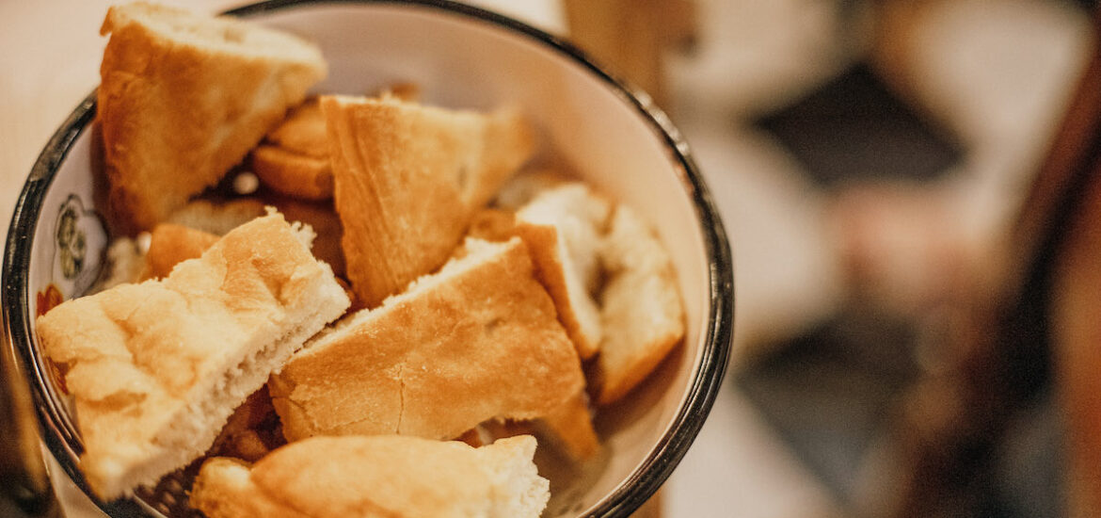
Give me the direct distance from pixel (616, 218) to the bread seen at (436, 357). 9.1 centimeters
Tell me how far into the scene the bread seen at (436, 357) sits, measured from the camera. 24.8 centimeters
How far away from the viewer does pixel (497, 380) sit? 25.3 centimeters
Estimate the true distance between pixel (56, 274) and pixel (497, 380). 11.6 centimeters
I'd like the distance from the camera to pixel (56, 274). 24.8 centimeters
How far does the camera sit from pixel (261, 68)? 27.4 centimeters
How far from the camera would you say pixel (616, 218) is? 31.3 centimeters
